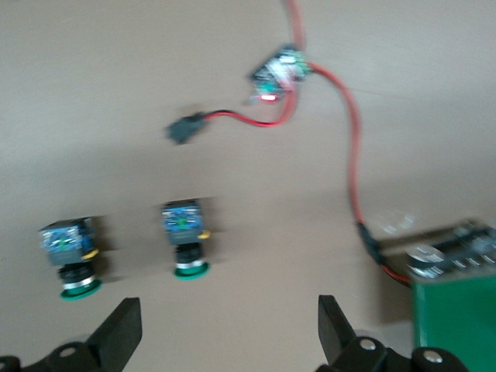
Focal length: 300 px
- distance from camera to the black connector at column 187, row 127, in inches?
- 11.3 inches
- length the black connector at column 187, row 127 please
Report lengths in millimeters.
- 38 millimeters
